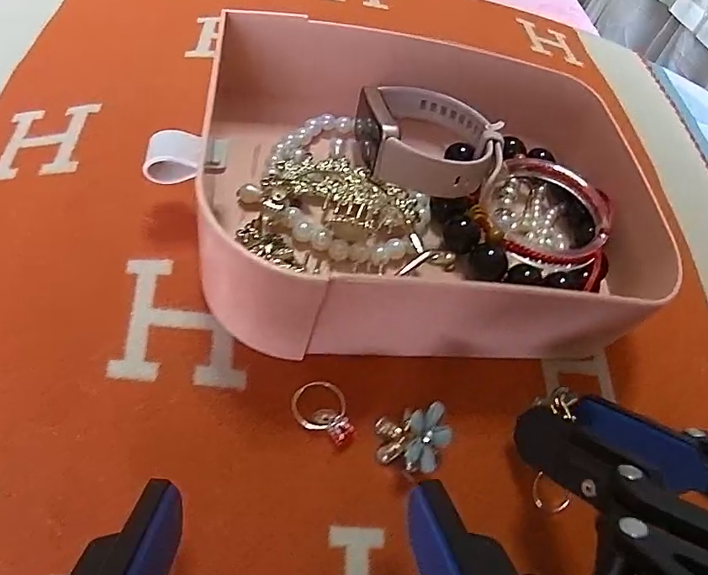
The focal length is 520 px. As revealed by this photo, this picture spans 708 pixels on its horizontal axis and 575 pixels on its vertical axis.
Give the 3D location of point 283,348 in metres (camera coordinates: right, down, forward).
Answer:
(-0.022, 0.019, 0.159)

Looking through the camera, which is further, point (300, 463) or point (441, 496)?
point (300, 463)

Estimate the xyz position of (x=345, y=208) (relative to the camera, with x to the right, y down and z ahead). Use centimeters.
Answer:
(-0.3, -3.0, 19.6)

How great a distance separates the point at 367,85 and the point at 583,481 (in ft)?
0.580

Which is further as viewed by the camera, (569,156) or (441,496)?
(569,156)

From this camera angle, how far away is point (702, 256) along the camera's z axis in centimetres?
25.3

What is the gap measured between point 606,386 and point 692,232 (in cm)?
14.4

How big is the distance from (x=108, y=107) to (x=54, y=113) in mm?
27

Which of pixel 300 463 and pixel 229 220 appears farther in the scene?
pixel 229 220

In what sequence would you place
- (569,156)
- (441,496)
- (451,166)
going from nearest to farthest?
1. (441,496)
2. (451,166)
3. (569,156)

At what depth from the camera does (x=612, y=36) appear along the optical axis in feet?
4.226

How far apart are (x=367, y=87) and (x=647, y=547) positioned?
0.185 metres

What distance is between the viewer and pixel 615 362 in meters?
0.196

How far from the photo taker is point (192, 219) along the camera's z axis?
0.611 feet

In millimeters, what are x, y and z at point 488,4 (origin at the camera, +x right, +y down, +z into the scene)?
(107, -219, 348)

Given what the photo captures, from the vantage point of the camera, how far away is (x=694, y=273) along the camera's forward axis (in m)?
0.243

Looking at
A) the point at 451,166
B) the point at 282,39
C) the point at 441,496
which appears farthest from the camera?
the point at 282,39

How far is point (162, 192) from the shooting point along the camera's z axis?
0.190 metres

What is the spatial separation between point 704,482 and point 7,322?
9.27 inches

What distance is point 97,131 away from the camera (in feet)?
0.662

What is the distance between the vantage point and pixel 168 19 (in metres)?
0.258

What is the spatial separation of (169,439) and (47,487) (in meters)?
0.042

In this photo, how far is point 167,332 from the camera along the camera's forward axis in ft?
0.528
